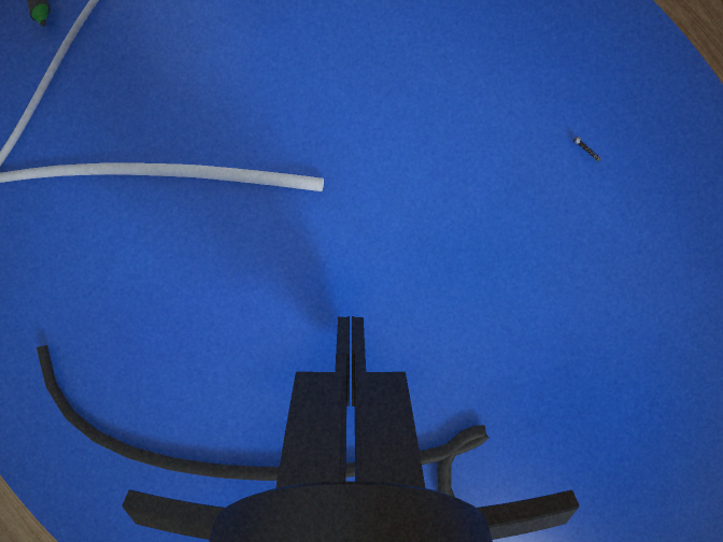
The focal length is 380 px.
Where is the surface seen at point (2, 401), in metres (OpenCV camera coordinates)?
(-0.204, 0.076, 0.140)

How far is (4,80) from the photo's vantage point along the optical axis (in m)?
0.147

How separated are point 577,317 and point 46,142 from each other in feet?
0.946

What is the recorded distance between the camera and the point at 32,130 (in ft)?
0.485

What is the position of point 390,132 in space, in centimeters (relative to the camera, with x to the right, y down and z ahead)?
(1.3, -6.1, 16.0)

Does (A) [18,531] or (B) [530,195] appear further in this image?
(A) [18,531]

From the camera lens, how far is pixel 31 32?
5.87 inches

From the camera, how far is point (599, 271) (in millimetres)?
164

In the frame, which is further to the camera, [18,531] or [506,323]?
[18,531]

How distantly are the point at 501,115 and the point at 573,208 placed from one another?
0.057 metres

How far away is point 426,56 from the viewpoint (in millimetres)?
163

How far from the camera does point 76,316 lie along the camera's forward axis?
0.481 feet

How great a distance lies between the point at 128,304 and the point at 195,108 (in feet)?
0.313

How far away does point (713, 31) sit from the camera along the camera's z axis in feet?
0.927

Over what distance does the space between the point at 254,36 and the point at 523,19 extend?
0.147 metres

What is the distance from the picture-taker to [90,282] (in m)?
0.148

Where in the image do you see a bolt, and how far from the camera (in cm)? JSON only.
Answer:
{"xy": [585, 148], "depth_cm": 16.4}
